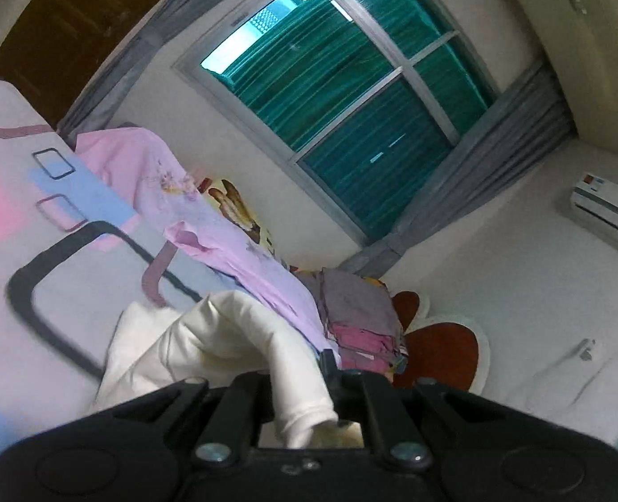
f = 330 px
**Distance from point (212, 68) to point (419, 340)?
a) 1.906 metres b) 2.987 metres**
a)

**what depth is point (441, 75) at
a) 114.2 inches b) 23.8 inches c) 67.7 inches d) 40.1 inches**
c)

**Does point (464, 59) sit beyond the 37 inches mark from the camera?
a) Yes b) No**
a)

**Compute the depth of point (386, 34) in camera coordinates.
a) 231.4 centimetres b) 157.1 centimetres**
b)

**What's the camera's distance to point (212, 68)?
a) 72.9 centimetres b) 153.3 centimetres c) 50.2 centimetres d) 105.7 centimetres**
b)

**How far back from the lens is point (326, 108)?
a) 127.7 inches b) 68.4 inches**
b)

